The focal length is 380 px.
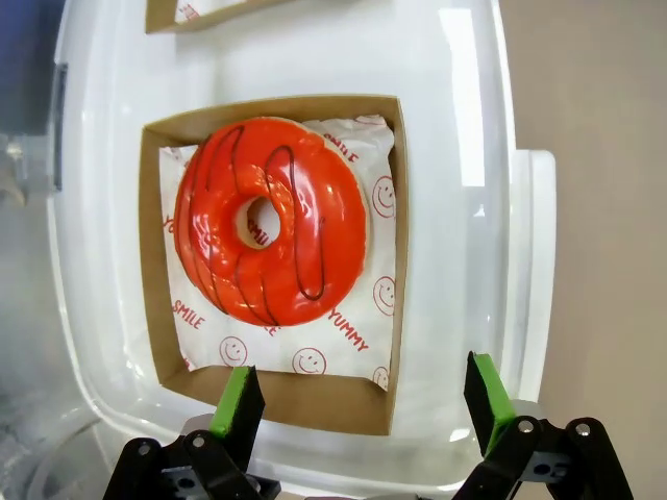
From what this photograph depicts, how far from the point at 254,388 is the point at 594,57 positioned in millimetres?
210

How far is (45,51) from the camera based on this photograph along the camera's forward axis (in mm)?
190

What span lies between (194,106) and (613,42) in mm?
231

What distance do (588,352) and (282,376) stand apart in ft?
0.525

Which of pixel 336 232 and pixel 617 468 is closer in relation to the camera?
pixel 617 468

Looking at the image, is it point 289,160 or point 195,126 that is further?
point 195,126

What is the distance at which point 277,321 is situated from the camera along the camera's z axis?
160mm

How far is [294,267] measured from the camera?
148 mm

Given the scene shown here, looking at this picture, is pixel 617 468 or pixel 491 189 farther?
pixel 491 189

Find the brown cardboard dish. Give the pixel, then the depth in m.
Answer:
(402, 205), 0.154 m

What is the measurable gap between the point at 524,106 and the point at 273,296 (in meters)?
0.141

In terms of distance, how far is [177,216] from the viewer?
0.164m

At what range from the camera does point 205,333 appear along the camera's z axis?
0.663ft

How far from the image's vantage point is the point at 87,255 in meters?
0.239

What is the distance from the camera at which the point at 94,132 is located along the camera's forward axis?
22.3 cm

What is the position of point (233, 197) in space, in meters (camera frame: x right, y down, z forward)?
(-0.041, -0.024, 0.153)

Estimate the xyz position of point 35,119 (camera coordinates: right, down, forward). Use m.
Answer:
(-0.211, -0.097, 0.195)

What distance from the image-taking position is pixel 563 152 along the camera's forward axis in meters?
0.147

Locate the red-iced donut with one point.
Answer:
(272, 221)
